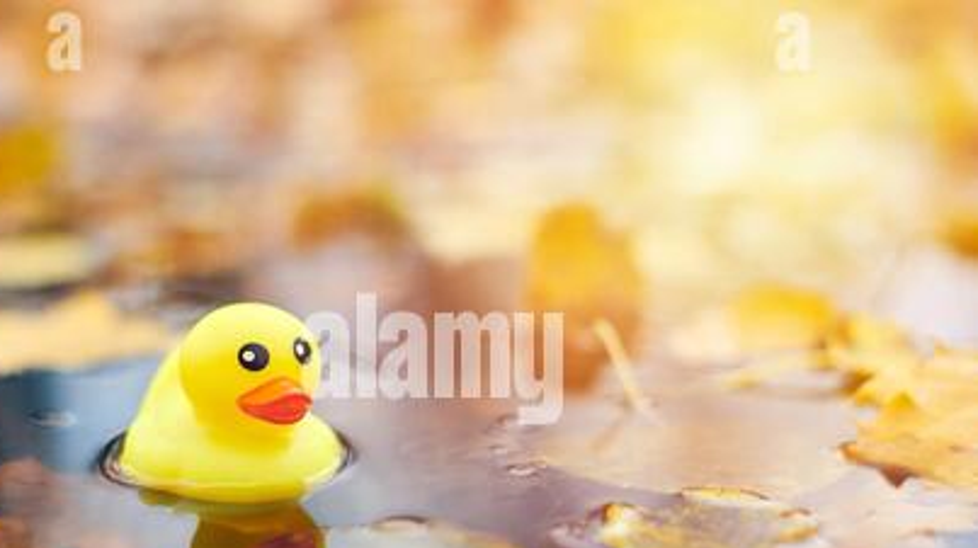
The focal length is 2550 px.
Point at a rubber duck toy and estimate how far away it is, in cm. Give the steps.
Location: (234, 413)
Edge pixels: (149, 488), (314, 340)
Span in pixels = √((314 - 149)² + (488 - 340)²) = 222 px
Actual span ≈ 4.7 cm
Distance from the camera = focal length × actual span / span in pixels = 2550 × 4.7 / 222 = 54.0 cm
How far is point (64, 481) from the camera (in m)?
0.554
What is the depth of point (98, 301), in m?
0.672
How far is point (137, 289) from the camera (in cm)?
68.7
